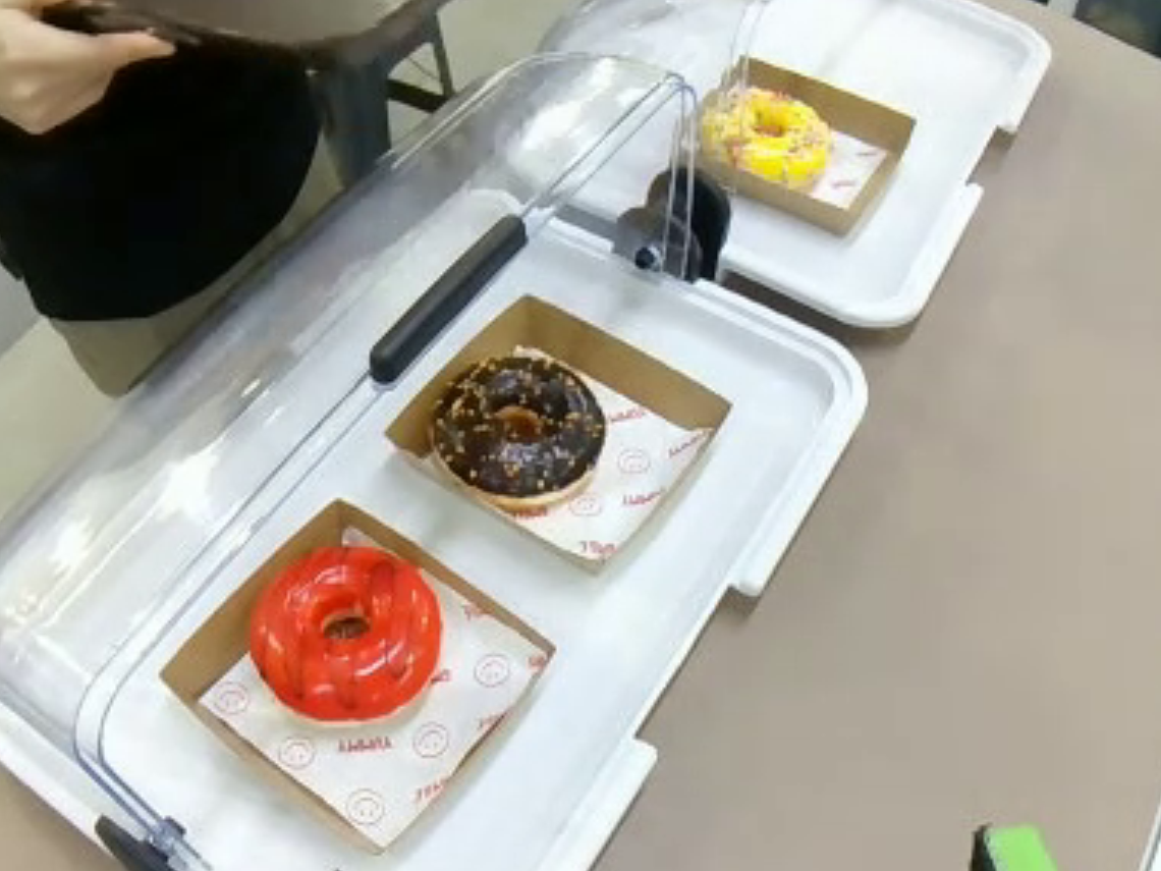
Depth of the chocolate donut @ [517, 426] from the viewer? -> I'd estimate 58.4 cm.
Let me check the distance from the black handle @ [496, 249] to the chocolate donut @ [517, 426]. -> Around 17.4 cm.
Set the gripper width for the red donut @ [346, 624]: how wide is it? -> 8.9 cm
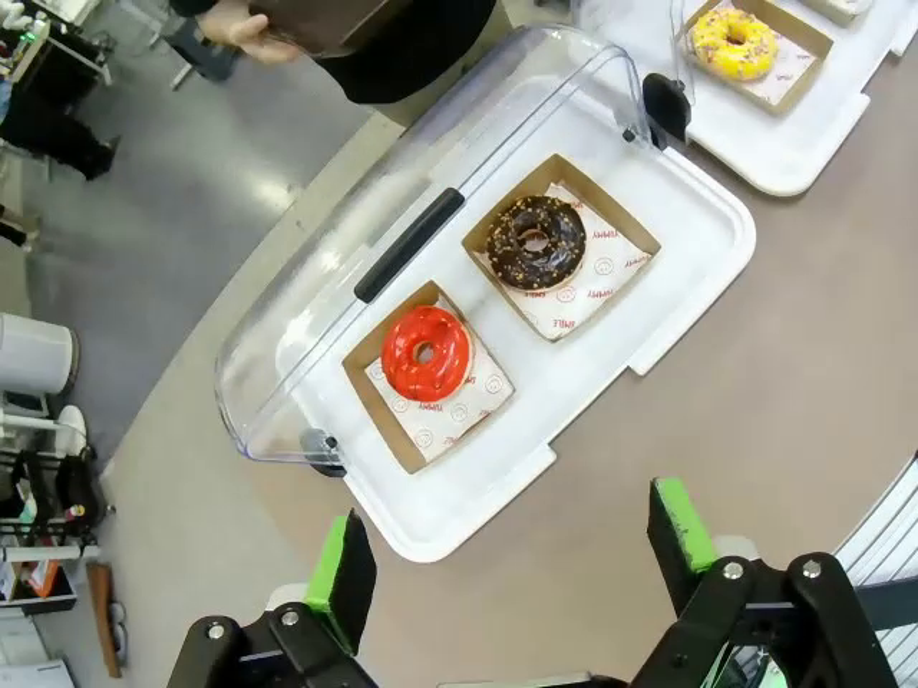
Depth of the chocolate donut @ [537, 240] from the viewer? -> I'd estimate 47.0 cm.
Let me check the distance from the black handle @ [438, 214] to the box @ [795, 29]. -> Around 46.7 cm.
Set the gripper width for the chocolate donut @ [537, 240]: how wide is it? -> 9.1 cm
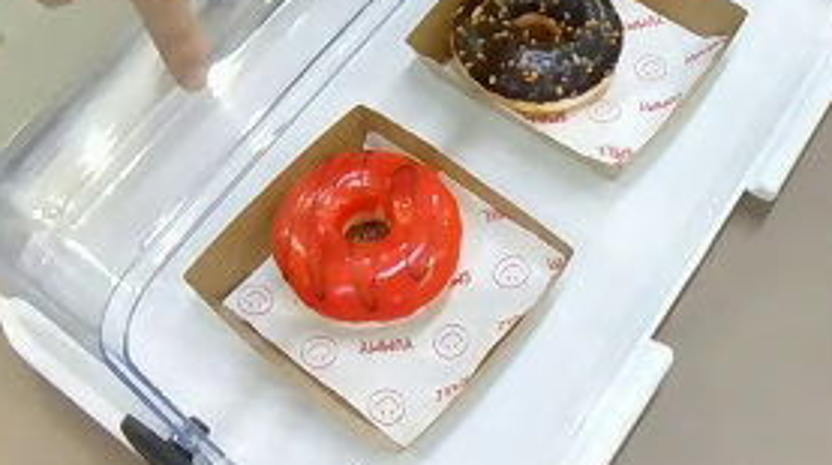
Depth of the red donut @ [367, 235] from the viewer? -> I'd estimate 52.7 cm.
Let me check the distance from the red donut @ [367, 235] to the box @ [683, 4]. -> Around 22.3 cm.
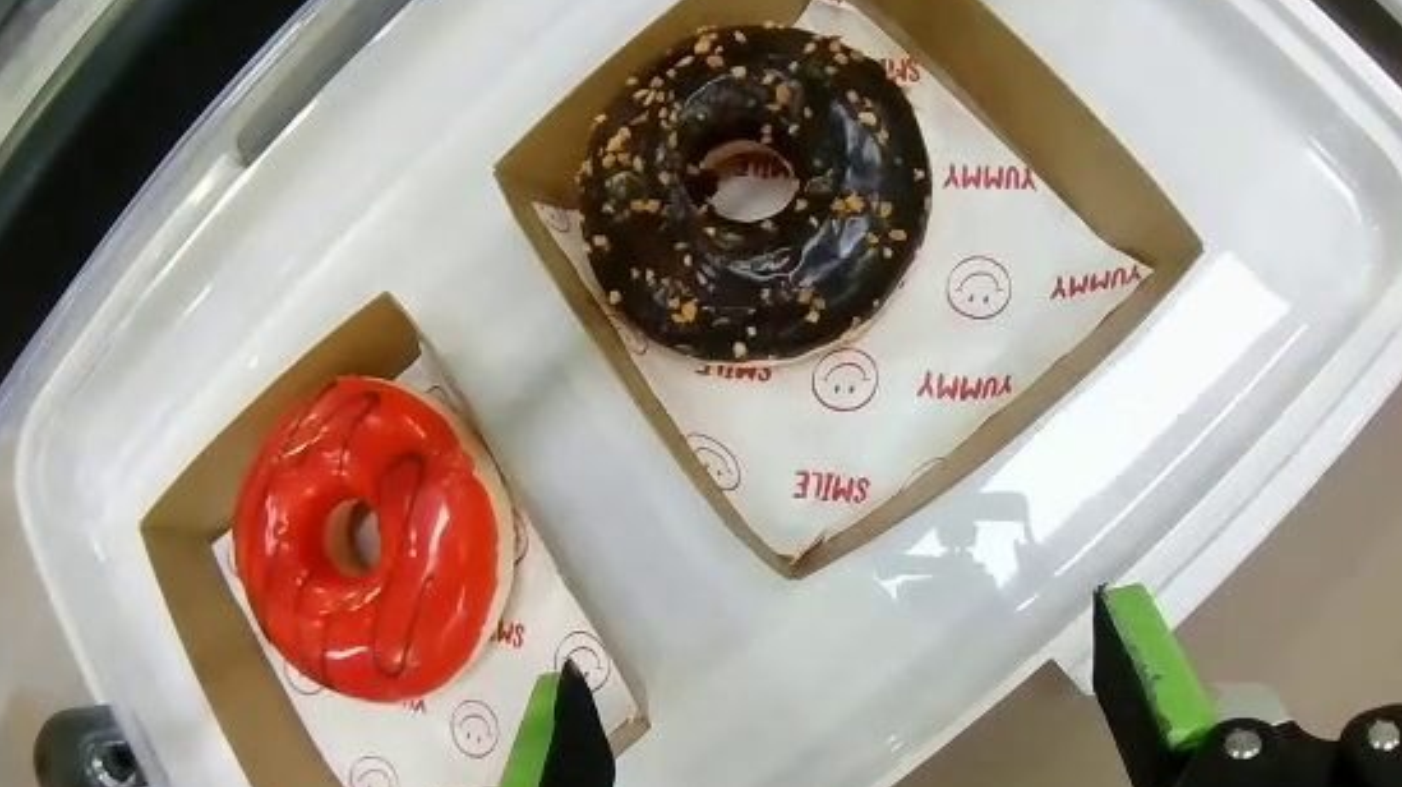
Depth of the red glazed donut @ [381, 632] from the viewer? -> I'd estimate 22.9 cm.
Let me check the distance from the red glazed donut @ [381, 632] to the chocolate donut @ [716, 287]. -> Around 12.9 cm.
